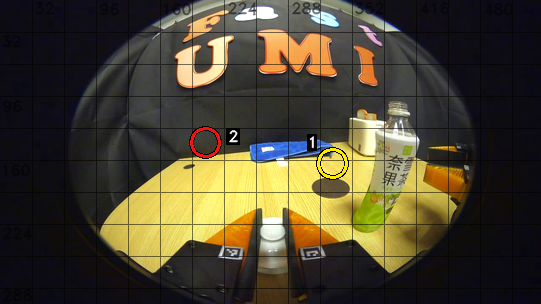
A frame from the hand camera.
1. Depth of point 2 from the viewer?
approx. 25 inches
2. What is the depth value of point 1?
approx. 18 inches
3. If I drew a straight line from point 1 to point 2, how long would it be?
approx. 24 inches
